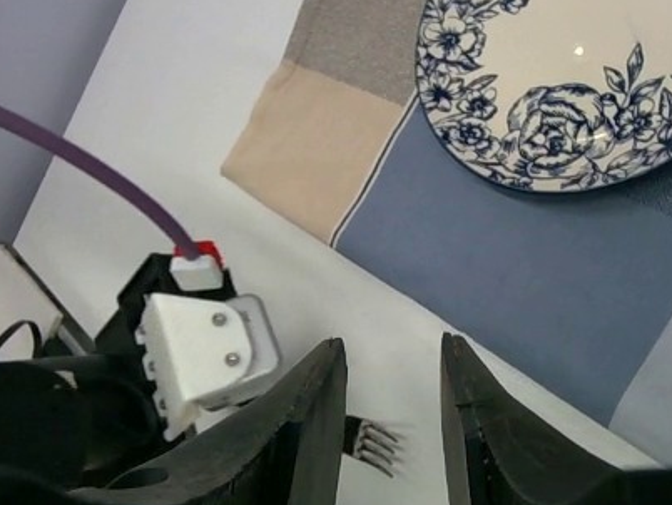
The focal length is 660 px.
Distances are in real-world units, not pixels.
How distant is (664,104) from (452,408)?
0.277 metres

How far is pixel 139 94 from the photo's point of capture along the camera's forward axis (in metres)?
0.659

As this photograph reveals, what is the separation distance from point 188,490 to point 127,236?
0.575m

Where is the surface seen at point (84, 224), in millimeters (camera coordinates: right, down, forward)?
(-241, -26, 670)

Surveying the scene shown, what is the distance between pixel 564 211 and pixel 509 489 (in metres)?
0.301

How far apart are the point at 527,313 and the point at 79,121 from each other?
559 mm

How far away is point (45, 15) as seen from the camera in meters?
0.716

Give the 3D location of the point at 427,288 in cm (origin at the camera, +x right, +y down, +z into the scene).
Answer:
(5.4, 2.1, 38.8)

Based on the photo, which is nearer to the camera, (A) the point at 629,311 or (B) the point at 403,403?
(A) the point at 629,311

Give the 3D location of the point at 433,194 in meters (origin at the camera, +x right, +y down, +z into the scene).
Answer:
(0.060, -0.035, 0.400)

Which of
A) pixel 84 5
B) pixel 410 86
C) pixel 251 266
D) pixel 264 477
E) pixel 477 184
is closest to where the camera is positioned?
pixel 264 477

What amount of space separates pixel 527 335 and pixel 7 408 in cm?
23.6

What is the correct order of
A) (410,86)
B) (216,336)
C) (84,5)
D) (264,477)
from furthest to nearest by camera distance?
1. (84,5)
2. (410,86)
3. (216,336)
4. (264,477)

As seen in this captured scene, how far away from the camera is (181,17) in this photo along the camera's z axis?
64.5 centimetres

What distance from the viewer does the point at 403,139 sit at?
1.404 ft

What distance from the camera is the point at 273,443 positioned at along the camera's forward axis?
0.088 m

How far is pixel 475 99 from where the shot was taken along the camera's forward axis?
0.393 metres

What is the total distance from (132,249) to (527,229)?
37.8cm

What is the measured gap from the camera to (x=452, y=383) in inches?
4.37

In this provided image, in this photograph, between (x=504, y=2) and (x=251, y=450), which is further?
(x=504, y=2)

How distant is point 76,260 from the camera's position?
0.663 m

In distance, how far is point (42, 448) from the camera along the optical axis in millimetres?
246
